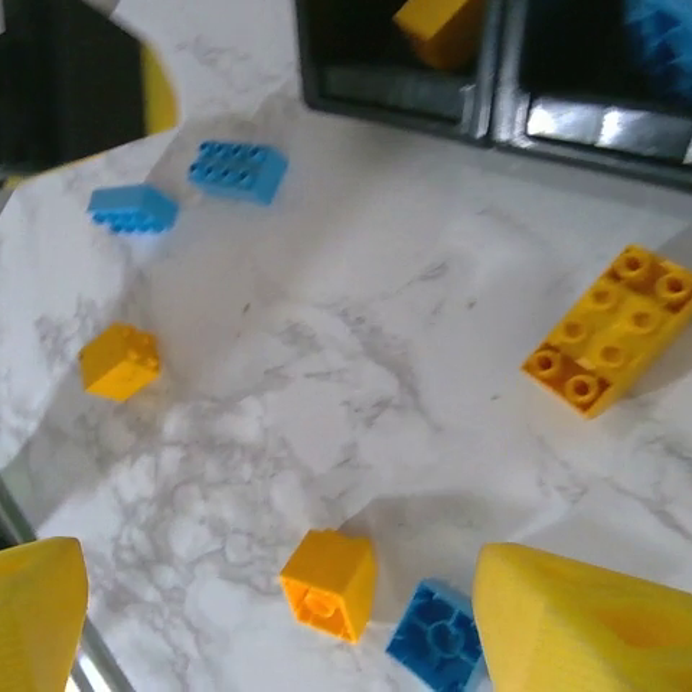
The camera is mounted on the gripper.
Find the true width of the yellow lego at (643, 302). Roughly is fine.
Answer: About 0.03 m.
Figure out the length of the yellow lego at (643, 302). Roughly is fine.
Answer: About 0.06 m.
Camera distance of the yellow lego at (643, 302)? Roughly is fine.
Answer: About 0.21 m.
